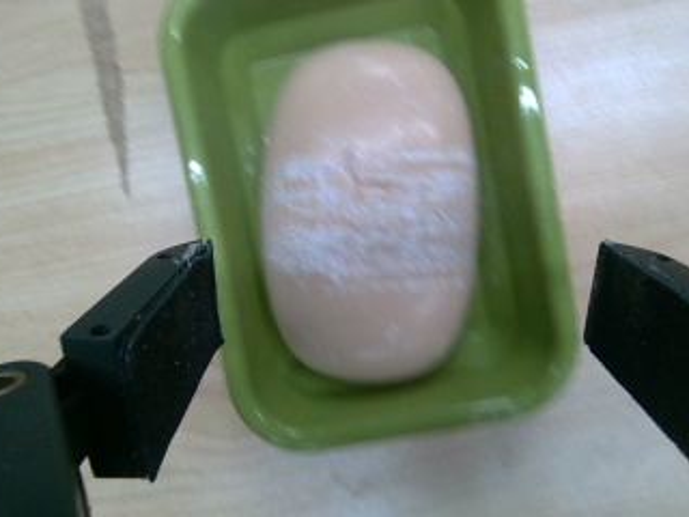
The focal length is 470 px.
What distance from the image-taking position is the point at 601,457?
15.3 centimetres

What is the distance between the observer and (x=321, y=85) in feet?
0.398

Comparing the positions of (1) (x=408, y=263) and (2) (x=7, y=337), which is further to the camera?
(2) (x=7, y=337)

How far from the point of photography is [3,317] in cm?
16.7

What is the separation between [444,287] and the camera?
118 millimetres

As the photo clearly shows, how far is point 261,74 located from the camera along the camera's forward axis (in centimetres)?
14.6

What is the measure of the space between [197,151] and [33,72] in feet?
0.285

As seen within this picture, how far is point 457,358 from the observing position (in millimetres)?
140

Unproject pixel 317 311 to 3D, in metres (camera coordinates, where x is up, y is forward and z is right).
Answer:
(-0.014, 0.121, -0.007)

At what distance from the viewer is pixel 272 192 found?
12.2 centimetres

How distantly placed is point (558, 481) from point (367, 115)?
0.442 feet

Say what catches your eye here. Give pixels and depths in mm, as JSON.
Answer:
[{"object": "green dish", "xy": [545, 324], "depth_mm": 124}]

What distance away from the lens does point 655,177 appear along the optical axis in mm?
146

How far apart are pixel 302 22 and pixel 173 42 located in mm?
41

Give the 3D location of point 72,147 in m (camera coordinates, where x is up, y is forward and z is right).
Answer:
(0.038, 0.162, -0.094)

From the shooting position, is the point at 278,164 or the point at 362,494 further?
the point at 362,494

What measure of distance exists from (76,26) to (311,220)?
4.58 inches

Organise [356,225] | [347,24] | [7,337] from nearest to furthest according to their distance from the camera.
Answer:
[356,225] → [347,24] → [7,337]
